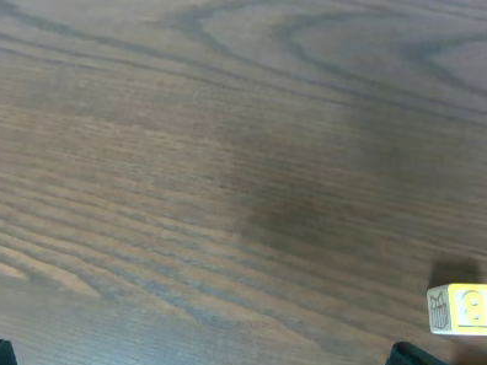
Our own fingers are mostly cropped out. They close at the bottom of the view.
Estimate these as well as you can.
- end effector tip to the block at 465,306 distance: 22.0 centimeters
